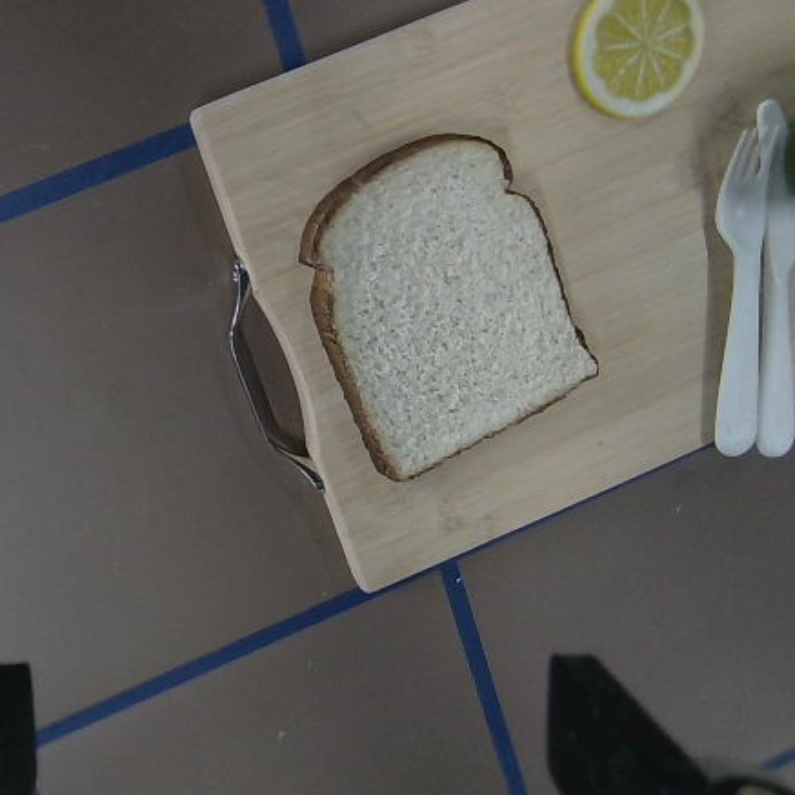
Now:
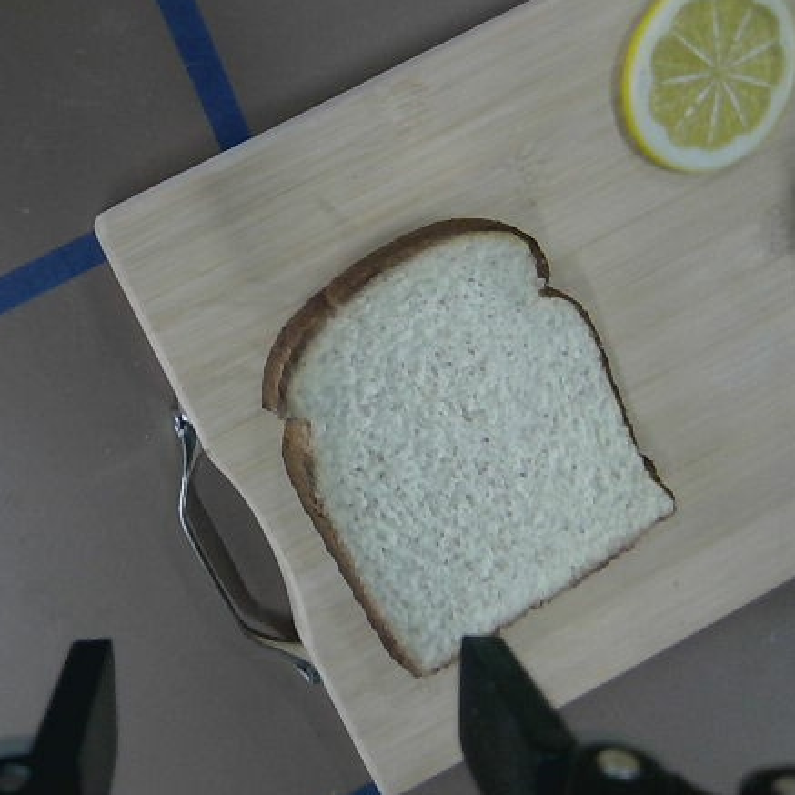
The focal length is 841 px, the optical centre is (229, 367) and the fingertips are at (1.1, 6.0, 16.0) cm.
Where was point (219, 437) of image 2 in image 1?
[265, 282]
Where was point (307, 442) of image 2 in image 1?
[330, 285]
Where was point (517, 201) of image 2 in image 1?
[494, 126]
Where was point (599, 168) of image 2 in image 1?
[555, 108]
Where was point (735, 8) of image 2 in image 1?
out of view
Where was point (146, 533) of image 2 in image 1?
[202, 360]
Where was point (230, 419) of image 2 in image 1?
[274, 268]
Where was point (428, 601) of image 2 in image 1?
[409, 422]
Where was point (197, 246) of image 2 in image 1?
[263, 136]
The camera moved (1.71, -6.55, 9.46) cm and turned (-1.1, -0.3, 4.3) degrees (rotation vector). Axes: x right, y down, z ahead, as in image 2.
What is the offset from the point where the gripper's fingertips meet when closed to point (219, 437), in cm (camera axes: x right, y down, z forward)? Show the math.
Same point in image 1: (265, 282)
Lens distortion: small
With the camera's turn undone = (265, 282) rotated by (1.1, 0.3, -4.3) degrees = (262, 263)
Shift in y = 263 - 437 = -174 px
Pixels from centre = 263 - 367 = -104 px
Depth = (focal length * move down - pixels from centre * move ahead) / shift = (841 * (-6.55) - (-104) * 9.46) / (-174) = (-5508.55 - (-983.84)) / (-174) = -4524.71 / (-174) = 26.0 cm
Right of the camera = (x - centre x) * depth / focal length = (219 - 229) * 26.0 / 841 = -0.3 cm
Down from the camera = (y - centre y) * depth / focal length = (437 - 367) * 26.0 / 841 = 2.2 cm
From the fingertips = (right, down, depth) - fingertips = (-0.3, 2.2, 26.0) - (1.1, 6.0, 16.0) = (-1.4, -3.8, 10.0) cm
Would closing now pinch that exact spot? no
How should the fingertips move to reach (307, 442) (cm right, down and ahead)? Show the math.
Same point in image 1: (330, 285)
Lens distortion: small
With the camera's turn undone = (330, 285) rotated by (1.1, 0.3, -4.3) degrees = (328, 261)
Shift in y = 261 - 442 = -181 px
Pixels from centre = 261 - 367 = -106 px
Depth = (focal length * move down - pixels from centre * move ahead) / shift = (841 * (-6.55) - (-106) * 9.46) / (-181) = (-5508.55 - (-1002.76)) / (-181) = -4505.79 / (-181) = 24.9 cm
Right of the camera = (x - centre x) * depth / focal length = (307 - 229) * 24.9 / 841 = 2.3 cm
Down from the camera = (y - centre y) * depth / focal length = (442 - 367) * 24.9 / 841 = 2.2 cm
From the fingertips = (right, down, depth) - fingertips = (2.3, 2.2, 24.9) - (1.1, 6.0, 16.0) = (1.2, -3.8, 8.9) cm
Would closing now pinch that exact spot? no
